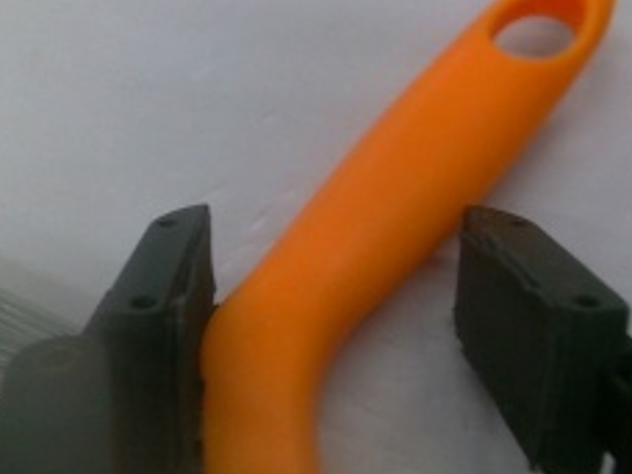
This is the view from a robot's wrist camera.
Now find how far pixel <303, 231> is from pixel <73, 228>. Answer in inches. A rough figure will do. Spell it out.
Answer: Two inches.
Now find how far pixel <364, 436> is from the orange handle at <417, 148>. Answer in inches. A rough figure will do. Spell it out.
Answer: Two inches.
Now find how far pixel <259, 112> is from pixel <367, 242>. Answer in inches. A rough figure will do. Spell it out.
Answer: Two inches.
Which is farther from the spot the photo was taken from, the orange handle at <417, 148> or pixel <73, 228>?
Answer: Pixel <73, 228>.
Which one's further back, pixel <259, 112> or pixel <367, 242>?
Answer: Pixel <259, 112>.
